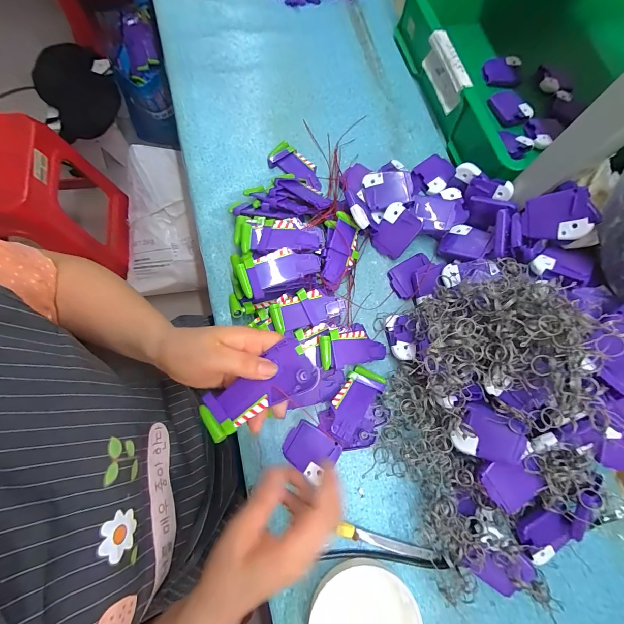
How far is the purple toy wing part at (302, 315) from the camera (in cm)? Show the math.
Endpoints: (270, 317), (345, 301)
Physical size ≈ 9.1 cm
Size in the image = √((345 - 270)² + (317 - 301)²) = 77 px
Focal length ≈ 310 px
Depth = focal length × physical size / size in the image = 310 × 9.1 / 77 = 36.6 cm
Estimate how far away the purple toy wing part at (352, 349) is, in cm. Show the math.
Endpoints: (319, 361), (385, 347)
Physical size ≈ 8.0 cm
Size in the image = √((385 - 319)² + (361 - 347)²) = 67 px
Depth = focal length × physical size / size in the image = 310 × 8.0 / 67 = 37.0 cm
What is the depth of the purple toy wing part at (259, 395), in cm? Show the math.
Endpoints: (207, 429), (307, 357)
Physical size ≈ 11.6 cm
Size in the image = √((307 - 207)² + (429 - 357)²) = 123 px
Depth = focal length × physical size / size in the image = 310 × 11.6 / 123 = 29.2 cm
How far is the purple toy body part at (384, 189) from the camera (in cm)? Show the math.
Endpoints: (362, 188), (413, 188)
Physical size ≈ 6.8 cm
Size in the image = 413 - 362 = 51 px
Depth = focal length × physical size / size in the image = 310 × 6.8 / 51 = 41.3 cm
